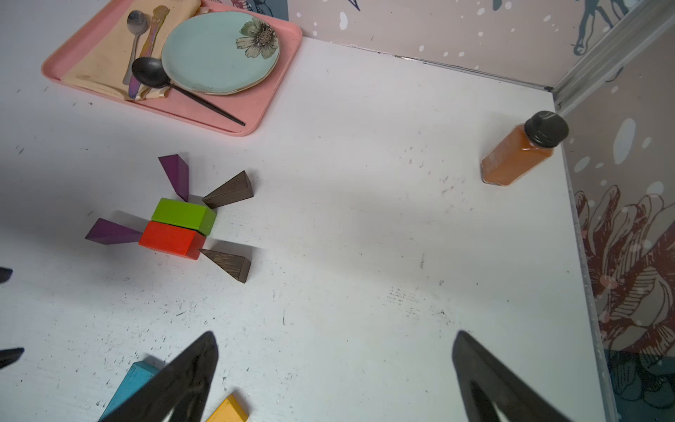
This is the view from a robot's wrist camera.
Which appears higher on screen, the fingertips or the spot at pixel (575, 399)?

the fingertips

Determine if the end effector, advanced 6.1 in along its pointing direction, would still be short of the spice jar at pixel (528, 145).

yes

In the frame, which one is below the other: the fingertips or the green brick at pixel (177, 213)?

the fingertips

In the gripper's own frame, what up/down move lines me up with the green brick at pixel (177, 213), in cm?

down by 4.8 cm

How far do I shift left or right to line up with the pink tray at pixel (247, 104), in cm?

left by 15.2 cm

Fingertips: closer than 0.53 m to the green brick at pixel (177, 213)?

yes

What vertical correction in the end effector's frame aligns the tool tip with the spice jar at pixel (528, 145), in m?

up by 0.023 m

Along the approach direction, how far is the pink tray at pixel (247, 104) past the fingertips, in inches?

14.4 in

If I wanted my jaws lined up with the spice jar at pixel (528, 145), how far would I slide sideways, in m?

right by 0.236 m

